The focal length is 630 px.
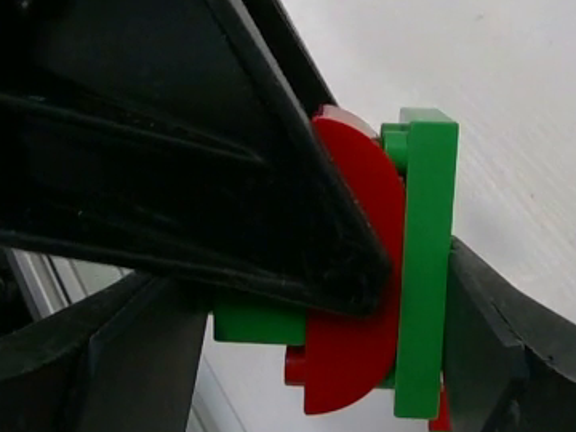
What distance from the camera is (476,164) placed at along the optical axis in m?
0.369

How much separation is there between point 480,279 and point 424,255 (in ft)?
0.049

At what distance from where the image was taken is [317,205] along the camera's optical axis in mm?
112

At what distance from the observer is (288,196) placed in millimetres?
111

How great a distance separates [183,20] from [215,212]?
3.3cm

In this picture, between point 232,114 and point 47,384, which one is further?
point 232,114

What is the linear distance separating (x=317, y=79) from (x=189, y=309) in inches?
2.55

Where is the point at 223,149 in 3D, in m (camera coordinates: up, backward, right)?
(0.011, -0.108, -0.011)

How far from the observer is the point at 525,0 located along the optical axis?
39.0cm

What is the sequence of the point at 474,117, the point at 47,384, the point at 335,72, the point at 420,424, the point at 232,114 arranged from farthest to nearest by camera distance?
the point at 335,72 > the point at 474,117 > the point at 420,424 > the point at 232,114 > the point at 47,384

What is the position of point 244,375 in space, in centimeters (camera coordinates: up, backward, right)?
(-9.3, -38.0, -2.5)

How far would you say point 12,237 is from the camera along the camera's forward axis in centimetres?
10.5

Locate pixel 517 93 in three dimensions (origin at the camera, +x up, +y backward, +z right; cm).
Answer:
(7.6, -37.4, 14.2)

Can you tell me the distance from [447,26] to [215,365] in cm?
26.2

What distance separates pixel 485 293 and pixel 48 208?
74mm

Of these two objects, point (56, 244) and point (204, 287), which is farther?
point (204, 287)

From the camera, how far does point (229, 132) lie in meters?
0.108

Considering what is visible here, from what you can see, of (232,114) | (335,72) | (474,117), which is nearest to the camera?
(232,114)

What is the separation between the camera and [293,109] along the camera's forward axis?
105 mm

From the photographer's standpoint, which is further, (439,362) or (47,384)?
(439,362)

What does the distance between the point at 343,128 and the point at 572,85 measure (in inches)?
11.80

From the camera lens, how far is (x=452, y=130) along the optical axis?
0.387 feet

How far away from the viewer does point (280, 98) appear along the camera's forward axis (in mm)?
104
